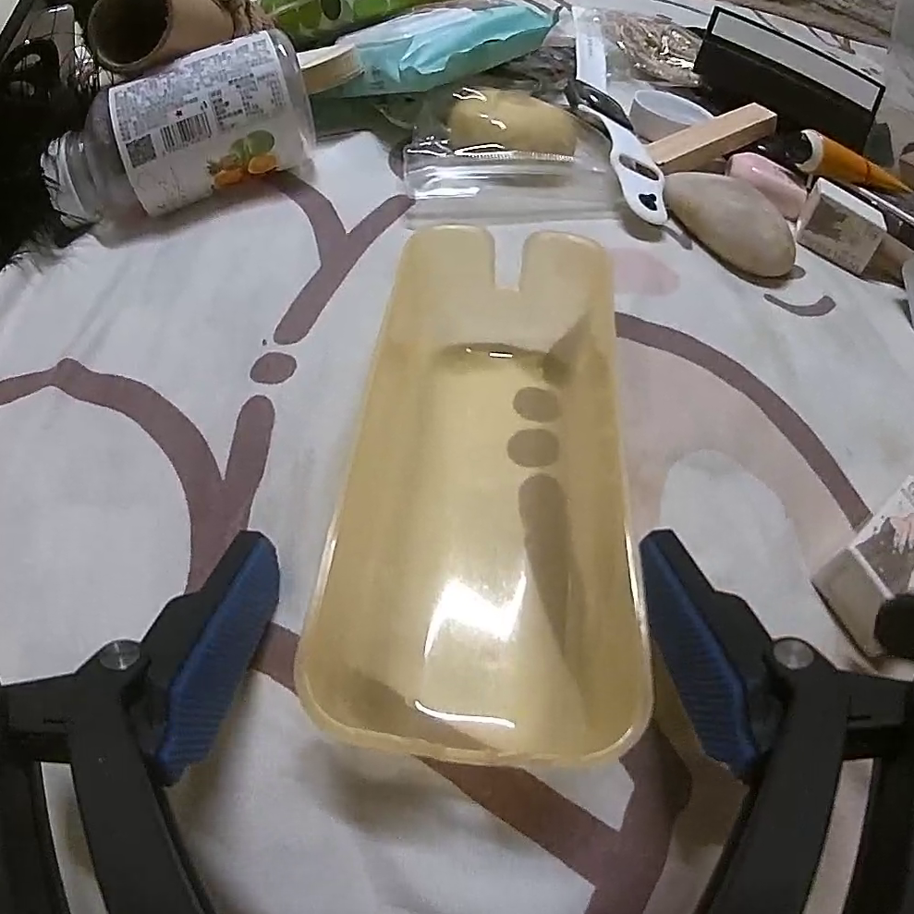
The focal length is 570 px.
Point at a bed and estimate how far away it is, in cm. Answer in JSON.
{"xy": [22, 423], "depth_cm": 13.5}
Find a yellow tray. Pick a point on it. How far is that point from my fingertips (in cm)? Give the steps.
Where the fingertips would meet: at (448, 537), depth ≈ 13.1 cm
Yellow tray: at (483, 496), depth ≈ 13.3 cm
Ahead = object depth − fingertip depth = 13.3 − 13.1 = 0.2 cm
Right of the fingertips ≈ 0.8 cm
Down from the fingertips ≈ -0.9 cm
Straight-line distance = √(ahead² + right² + down²) = √(0.2² + 0.8² + (-0.9)²) = 1.2 cm
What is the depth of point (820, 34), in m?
0.578
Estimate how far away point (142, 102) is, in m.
0.179
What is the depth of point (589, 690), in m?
0.101
